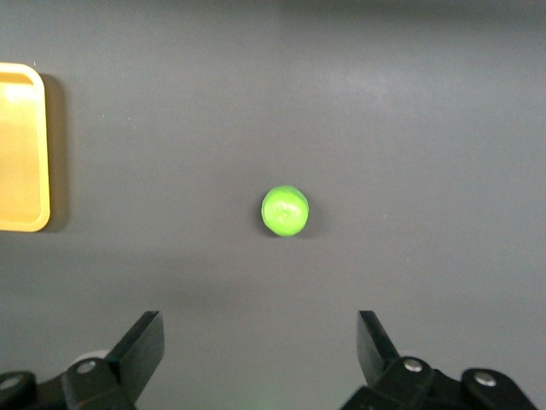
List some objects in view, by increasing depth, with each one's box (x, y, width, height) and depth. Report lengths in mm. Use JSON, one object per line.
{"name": "green ball", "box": [261, 185, 48, 52], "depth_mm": 495}
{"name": "yellow plastic tray", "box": [0, 63, 50, 168], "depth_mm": 559}

